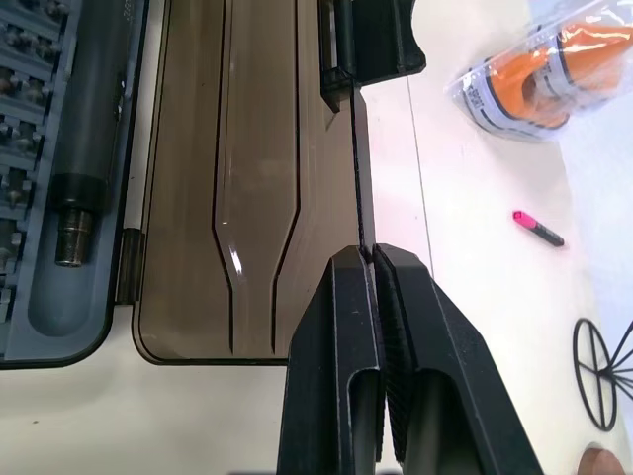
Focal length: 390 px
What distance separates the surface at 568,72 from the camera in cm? 38.2
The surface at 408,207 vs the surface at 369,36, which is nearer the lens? surface at 369,36
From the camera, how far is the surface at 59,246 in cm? 13.4
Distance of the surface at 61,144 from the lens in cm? 14.3
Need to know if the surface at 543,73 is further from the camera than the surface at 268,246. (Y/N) Y.
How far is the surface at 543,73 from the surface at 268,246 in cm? 38.3
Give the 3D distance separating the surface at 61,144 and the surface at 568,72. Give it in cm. 44.0
